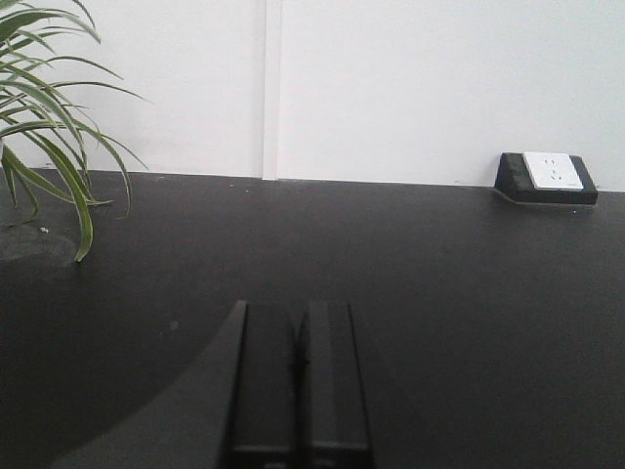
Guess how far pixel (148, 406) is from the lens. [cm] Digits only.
7
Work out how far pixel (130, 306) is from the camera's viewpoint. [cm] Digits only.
46
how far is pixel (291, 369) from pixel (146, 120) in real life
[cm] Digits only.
82
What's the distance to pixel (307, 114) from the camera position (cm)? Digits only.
86
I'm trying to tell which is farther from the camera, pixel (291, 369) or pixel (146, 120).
pixel (146, 120)
